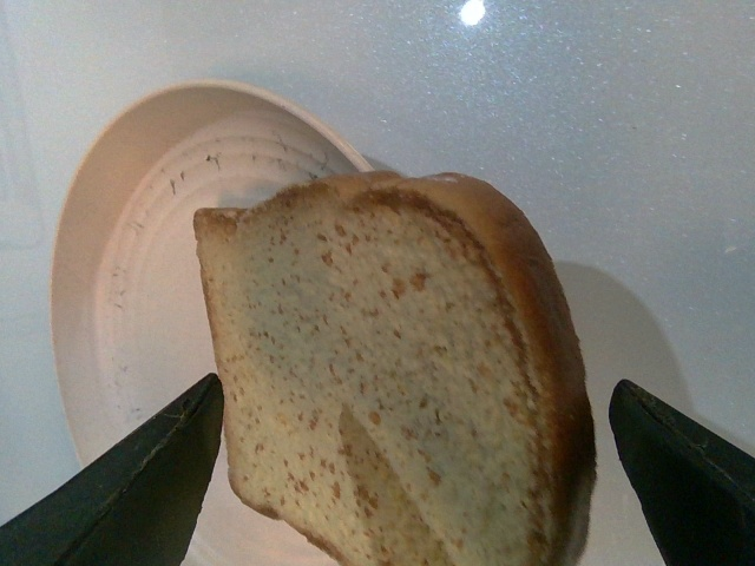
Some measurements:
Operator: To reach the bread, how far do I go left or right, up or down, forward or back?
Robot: 0.2 centimetres to the left, 0.2 centimetres up and 0.5 centimetres forward, relative to the hand.
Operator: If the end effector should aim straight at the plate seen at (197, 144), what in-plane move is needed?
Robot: Just 8.2 centimetres to the left and 2.5 centimetres up.
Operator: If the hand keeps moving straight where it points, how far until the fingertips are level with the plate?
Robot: 12.0 centimetres along the approach axis.
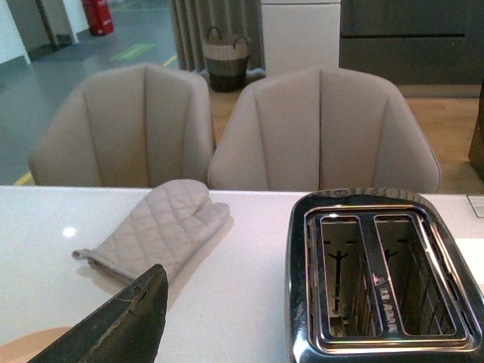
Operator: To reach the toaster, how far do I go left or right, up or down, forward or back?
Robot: 5.9 centimetres to the right, 15.7 centimetres down and 10.7 centimetres forward, relative to the hand.
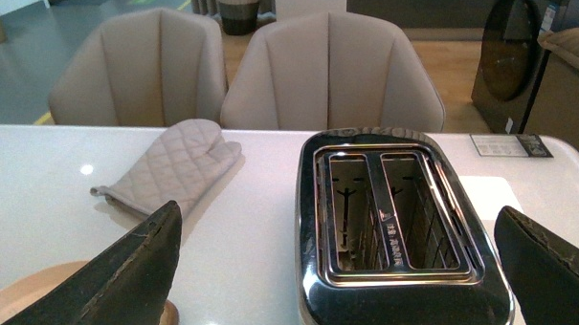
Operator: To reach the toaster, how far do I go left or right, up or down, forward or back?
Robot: 5.9 centimetres to the right, 15.7 centimetres down and 10.7 centimetres forward, relative to the hand.
